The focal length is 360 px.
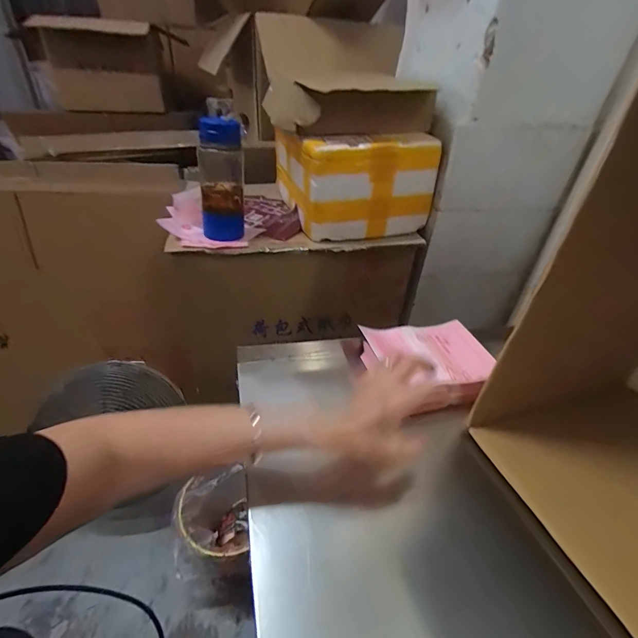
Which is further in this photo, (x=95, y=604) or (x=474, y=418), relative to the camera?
(x=95, y=604)

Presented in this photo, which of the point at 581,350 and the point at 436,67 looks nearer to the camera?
the point at 581,350

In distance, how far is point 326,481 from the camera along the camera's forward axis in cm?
48.2

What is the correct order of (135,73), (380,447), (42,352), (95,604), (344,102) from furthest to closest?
(135,73) → (42,352) → (95,604) → (344,102) → (380,447)

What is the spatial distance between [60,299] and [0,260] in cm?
15.8

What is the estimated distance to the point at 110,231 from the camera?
37.38 inches

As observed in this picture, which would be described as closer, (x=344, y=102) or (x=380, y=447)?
(x=380, y=447)

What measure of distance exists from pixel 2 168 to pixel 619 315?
4.139 feet

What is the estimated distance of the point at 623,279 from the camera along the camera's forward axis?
409 millimetres

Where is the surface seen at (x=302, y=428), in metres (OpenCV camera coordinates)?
(-0.017, 0.110, 0.360)

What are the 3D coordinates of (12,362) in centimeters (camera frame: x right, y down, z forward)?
(-86.9, 12.3, 101.2)

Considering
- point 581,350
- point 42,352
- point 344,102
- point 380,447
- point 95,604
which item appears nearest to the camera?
point 380,447

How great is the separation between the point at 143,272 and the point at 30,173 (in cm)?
33.8

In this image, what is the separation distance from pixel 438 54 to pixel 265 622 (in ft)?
3.512

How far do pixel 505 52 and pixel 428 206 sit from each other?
0.854 ft

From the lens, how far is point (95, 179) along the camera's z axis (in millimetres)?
979

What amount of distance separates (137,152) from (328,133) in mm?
1617

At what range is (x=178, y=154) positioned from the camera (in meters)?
1.908

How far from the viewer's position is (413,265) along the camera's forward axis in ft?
2.514

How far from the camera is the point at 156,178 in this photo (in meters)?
1.049

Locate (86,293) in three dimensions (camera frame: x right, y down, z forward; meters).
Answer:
(-0.668, -0.073, 1.027)

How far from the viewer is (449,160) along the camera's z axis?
667 mm

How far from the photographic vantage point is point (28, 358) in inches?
40.52
